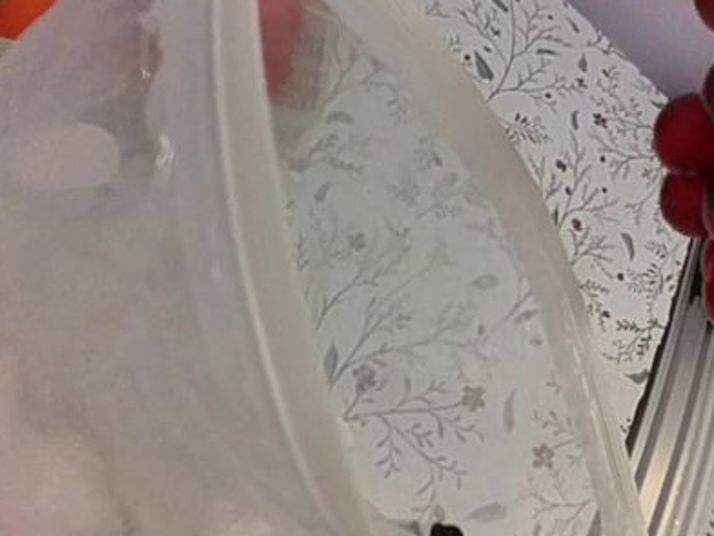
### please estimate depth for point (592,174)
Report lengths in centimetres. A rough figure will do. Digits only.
52

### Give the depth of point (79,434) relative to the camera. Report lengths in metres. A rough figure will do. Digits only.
0.28

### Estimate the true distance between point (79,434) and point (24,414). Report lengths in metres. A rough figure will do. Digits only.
0.03

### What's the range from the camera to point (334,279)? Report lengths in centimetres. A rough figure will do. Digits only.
38

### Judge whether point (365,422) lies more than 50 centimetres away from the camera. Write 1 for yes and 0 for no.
0

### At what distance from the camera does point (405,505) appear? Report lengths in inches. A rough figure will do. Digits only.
13

